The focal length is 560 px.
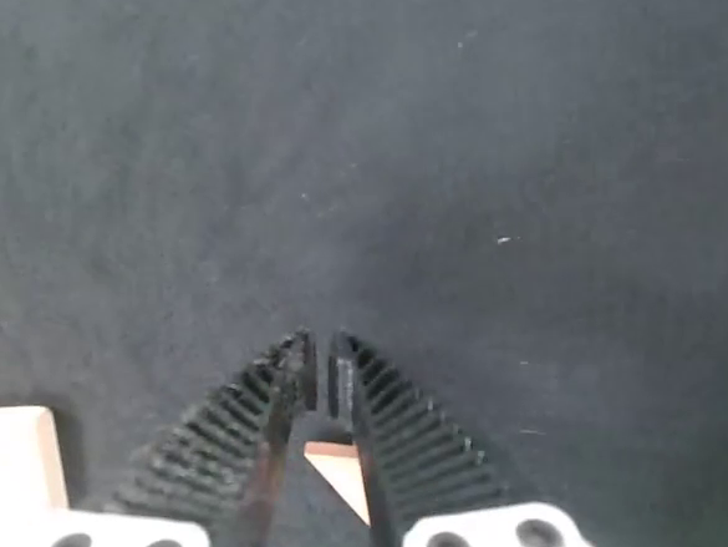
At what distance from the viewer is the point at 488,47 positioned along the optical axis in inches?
5.18

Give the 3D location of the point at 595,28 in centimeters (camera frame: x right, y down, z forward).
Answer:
(5.3, -5.6, 13.1)

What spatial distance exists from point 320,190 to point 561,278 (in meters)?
0.063

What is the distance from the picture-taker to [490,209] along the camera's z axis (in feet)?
0.452

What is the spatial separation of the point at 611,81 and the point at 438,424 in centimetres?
9.0

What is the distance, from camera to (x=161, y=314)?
0.464 ft

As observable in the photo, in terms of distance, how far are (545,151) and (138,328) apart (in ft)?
0.357

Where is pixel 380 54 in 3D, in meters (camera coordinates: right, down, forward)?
(0.004, -0.051, 0.132)

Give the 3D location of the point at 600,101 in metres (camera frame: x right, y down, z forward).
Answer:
(0.055, -0.040, 0.134)

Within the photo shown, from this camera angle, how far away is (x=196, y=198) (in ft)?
0.448

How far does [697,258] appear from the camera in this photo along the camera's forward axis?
140 millimetres

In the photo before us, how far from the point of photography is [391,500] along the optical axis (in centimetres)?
8.2

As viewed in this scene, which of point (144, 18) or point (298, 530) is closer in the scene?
point (144, 18)

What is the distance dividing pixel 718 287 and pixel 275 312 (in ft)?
0.359

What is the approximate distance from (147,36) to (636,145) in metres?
0.117

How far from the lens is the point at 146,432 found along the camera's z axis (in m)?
0.146

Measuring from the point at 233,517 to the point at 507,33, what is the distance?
11.5 centimetres

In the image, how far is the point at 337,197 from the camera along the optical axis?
13.7 cm

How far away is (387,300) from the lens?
14.1 cm
